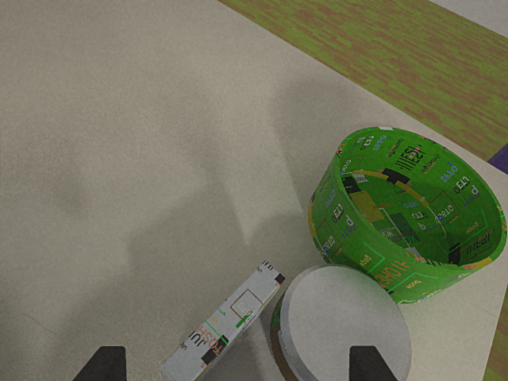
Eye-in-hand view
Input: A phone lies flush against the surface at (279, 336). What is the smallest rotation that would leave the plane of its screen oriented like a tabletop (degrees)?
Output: 89
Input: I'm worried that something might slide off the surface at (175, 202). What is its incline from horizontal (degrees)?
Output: 0
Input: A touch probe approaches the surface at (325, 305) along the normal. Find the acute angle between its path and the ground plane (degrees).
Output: 90
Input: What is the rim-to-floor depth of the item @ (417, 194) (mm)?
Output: 59
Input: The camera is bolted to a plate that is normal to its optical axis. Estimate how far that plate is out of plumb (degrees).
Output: 50
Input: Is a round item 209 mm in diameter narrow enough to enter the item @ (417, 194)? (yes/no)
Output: no
